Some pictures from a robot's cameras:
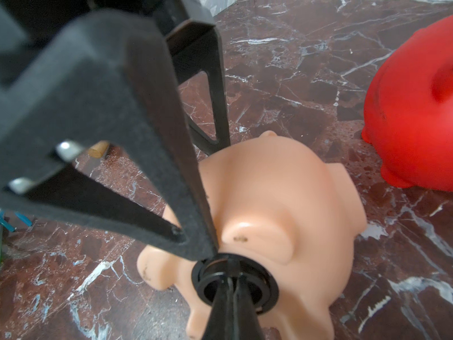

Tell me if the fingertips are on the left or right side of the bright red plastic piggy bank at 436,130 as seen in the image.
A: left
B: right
A
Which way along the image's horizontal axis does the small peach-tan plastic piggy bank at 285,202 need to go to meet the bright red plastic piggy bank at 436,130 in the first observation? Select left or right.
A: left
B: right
B
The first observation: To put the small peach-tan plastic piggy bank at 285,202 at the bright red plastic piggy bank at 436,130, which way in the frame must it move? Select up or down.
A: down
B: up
B
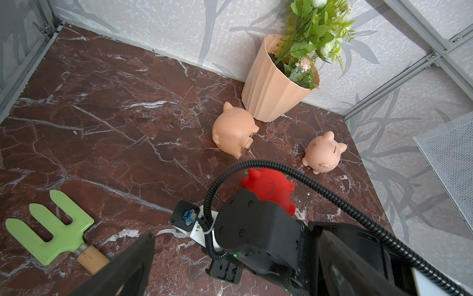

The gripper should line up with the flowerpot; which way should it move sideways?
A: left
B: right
B
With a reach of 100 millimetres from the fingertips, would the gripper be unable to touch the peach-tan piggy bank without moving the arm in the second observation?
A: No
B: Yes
B
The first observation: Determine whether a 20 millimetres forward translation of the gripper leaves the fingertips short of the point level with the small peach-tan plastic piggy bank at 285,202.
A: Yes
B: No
B
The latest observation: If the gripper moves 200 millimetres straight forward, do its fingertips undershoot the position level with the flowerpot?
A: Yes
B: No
A
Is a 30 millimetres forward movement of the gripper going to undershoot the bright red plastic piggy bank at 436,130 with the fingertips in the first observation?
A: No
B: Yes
B
